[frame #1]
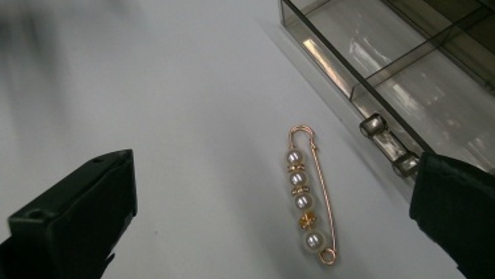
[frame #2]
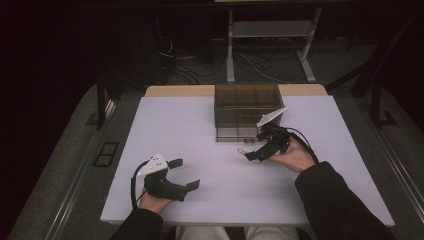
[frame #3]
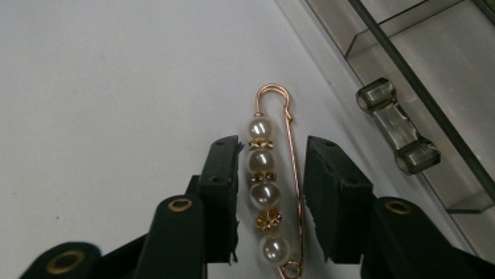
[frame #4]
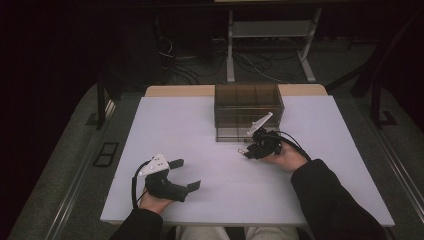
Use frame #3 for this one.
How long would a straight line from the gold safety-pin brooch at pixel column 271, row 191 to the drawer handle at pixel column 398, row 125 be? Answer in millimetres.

roughly 51 mm

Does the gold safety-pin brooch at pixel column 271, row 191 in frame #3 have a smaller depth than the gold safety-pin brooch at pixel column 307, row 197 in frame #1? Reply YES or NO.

YES

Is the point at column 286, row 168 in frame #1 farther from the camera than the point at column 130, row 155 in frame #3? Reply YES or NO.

YES

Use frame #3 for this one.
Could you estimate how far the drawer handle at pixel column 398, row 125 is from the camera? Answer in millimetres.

roughly 102 mm

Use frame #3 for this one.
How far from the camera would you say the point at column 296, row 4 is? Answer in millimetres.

roughly 134 mm

